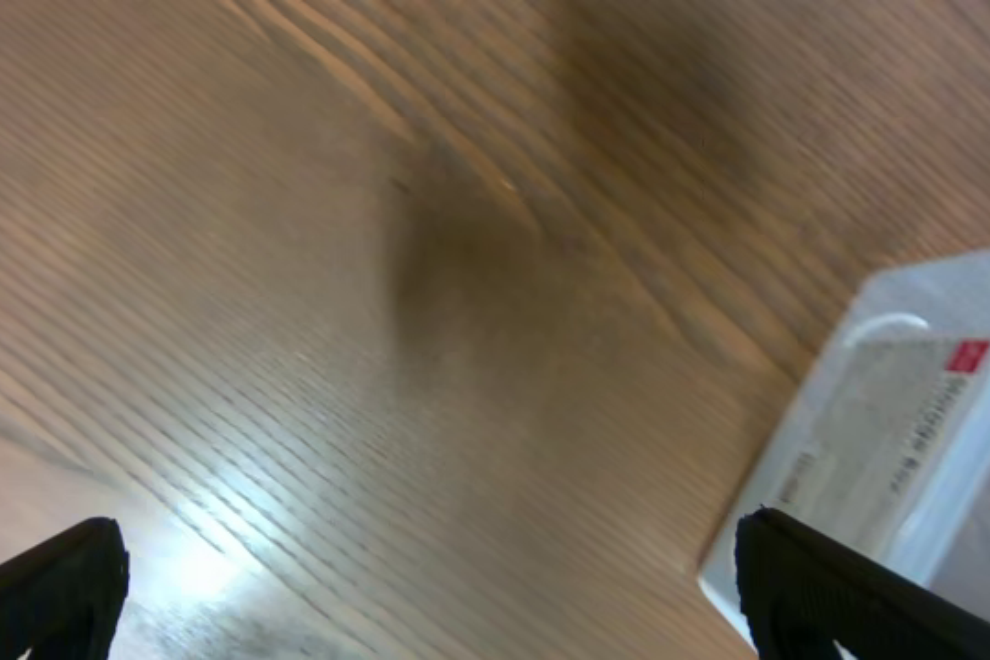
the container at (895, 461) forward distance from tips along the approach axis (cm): 8.1
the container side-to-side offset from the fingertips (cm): right 14.4
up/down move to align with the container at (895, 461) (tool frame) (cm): down 4.8
